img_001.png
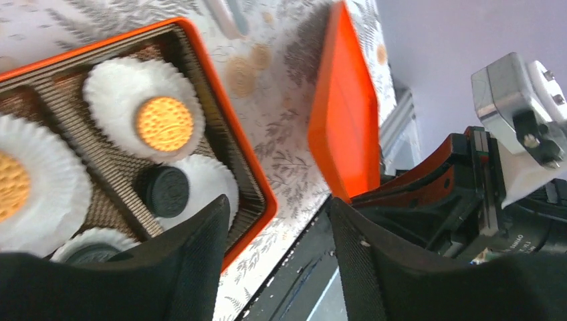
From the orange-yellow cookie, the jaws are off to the right as seen in the photo.
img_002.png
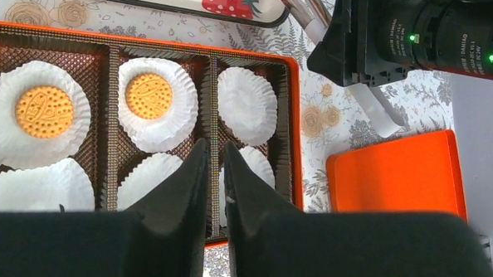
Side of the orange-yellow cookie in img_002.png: left.
